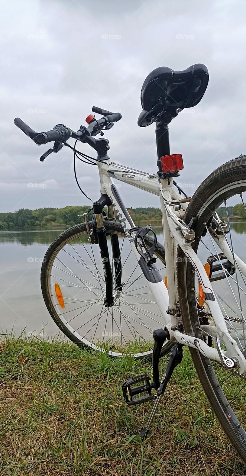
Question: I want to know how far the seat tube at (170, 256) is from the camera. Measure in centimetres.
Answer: 121

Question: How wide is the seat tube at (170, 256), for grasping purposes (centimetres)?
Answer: 3

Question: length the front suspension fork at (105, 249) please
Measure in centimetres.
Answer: 43

